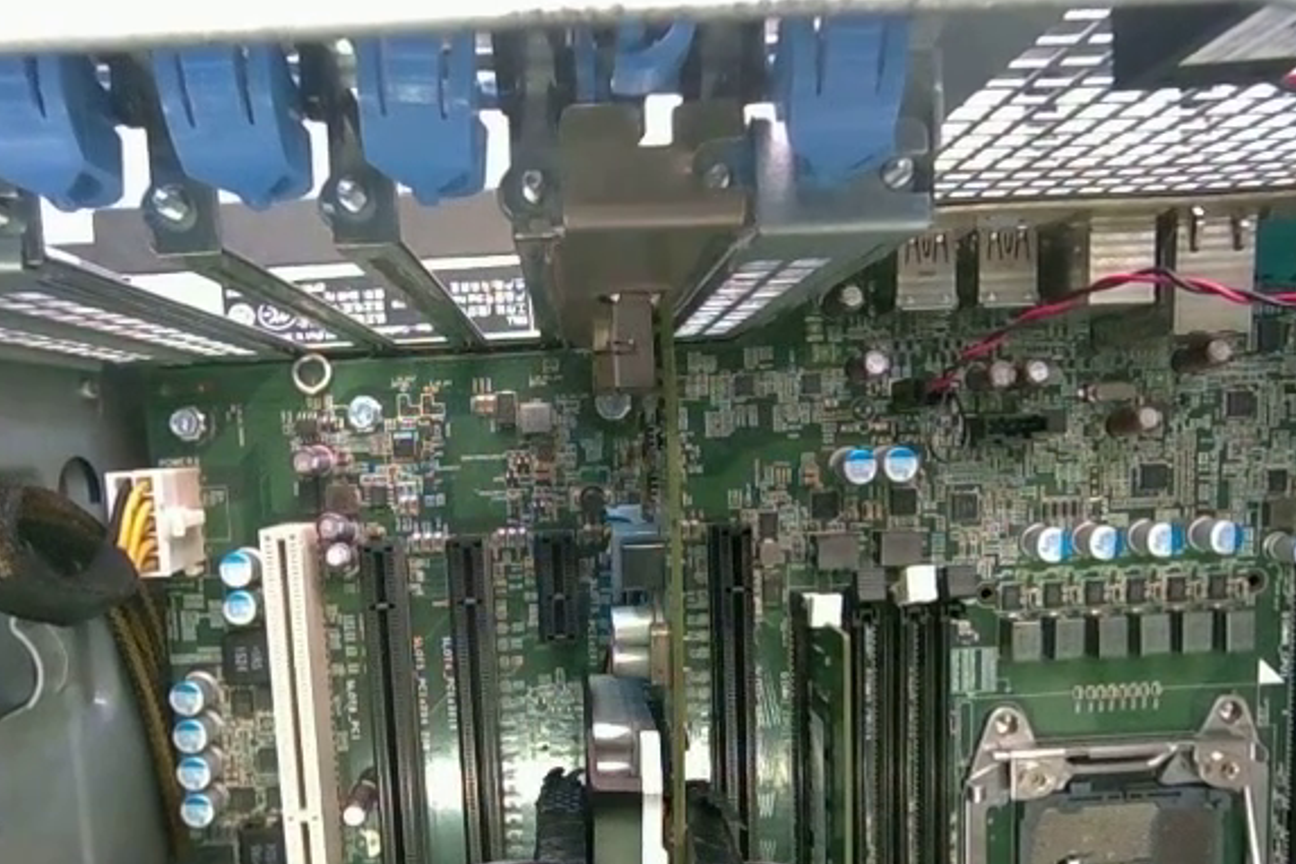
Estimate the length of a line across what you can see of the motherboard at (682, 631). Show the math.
Real size ~ 27.3 cm
Endpoints: (171, 607), (1291, 660)
Size in pixels = sqrt((1291 - 171)**2 + (660 - 607)**2) = 1121 px
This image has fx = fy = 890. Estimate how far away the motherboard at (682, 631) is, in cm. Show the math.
Depth = focal length * real size / size in pixels = 890 * 27.3 / 1121 = 21.7 cm
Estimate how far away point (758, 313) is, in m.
0.17
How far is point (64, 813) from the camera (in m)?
0.18
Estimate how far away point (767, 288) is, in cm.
13.7
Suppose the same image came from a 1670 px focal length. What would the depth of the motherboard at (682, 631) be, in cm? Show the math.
Depth = focal length * real size / size in pixels = 1670 * 27.3 / 1121 = 40.7 cm
